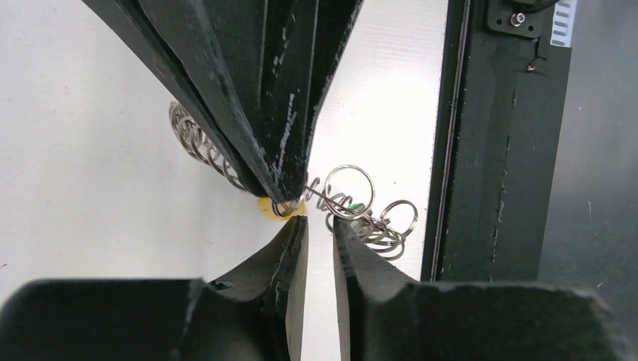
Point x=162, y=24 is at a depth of 6.7 cm.
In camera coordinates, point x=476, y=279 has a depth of 37.8 cm.
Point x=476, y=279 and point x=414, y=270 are 7.9 cm apart.
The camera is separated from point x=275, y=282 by 7.5 cm.
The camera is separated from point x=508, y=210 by 37.7 cm.
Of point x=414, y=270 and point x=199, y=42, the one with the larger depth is point x=414, y=270.
